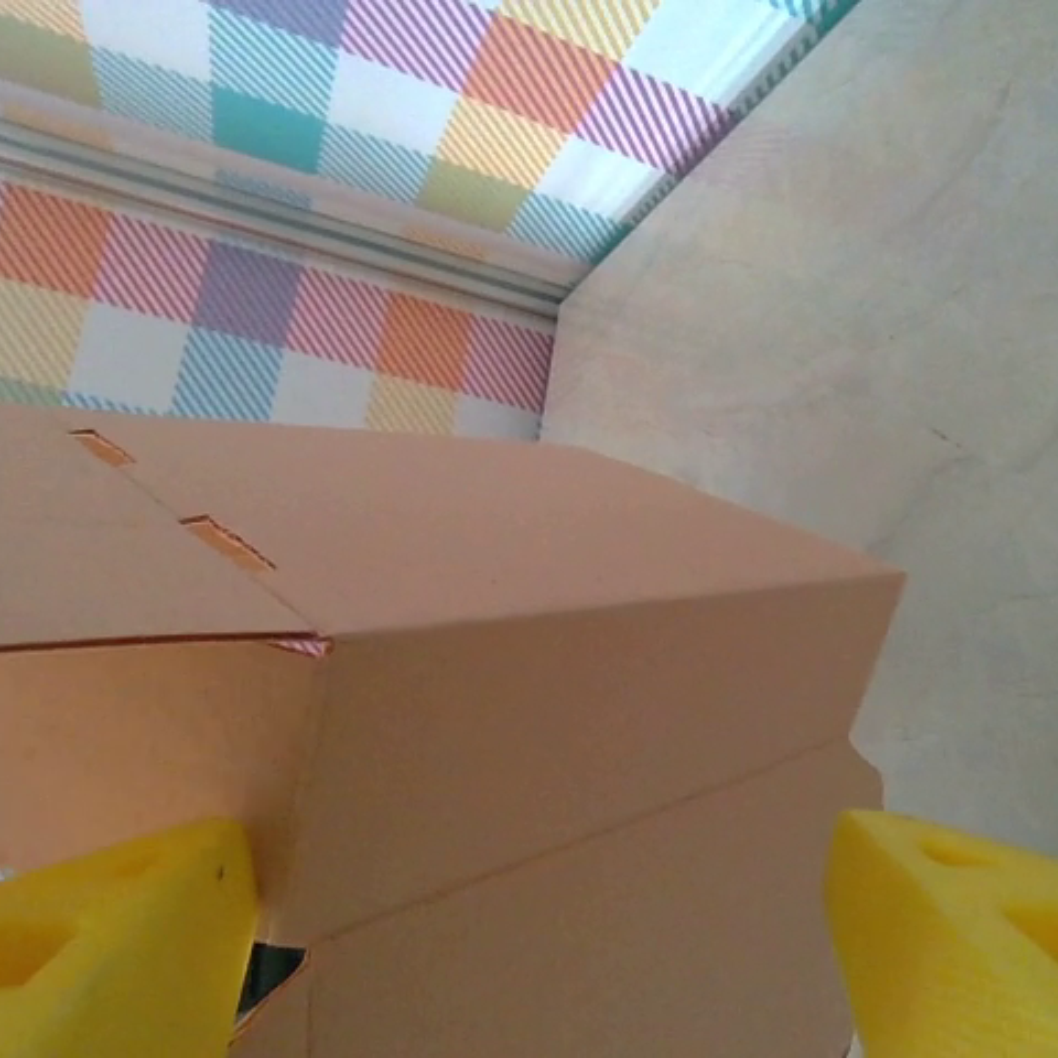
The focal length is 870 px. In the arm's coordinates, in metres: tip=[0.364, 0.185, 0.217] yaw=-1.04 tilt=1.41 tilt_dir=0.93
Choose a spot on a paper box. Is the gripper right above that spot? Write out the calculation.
Paper box: pixel (448, 662)
Spot straight below the gripper: right of the image
Offset right in the image ≈ 0.005 m, after correcting for the viewing angle (in raw pixels, the point is left of the landing spot)
Offset up in the image ≈ 0.019 m
Image right, in the arm's axes = (cos(yaw), sin(yaw)) = (cos(-1.04), sin(-1.04)) = (0.506, -0.862)
Image up, in the arm's axes = (-sin(yaw), cos(yaw)) = (0.862, 0.506)
Move = offset right × image right + offset up × image up = 0.005 × (0.506, -0.862) + 0.019 × (0.862, 0.506) = (0.019, 0.005) m
Goal = tip + move = (0.364, 0.185) + (0.019, 0.005) = (0.383, 0.190) m
Distance to move = √(0.019² + 0.005²) = 0.01965 m
Lined up (within 0.02 m)? 0.01965 < 0.02, so yes
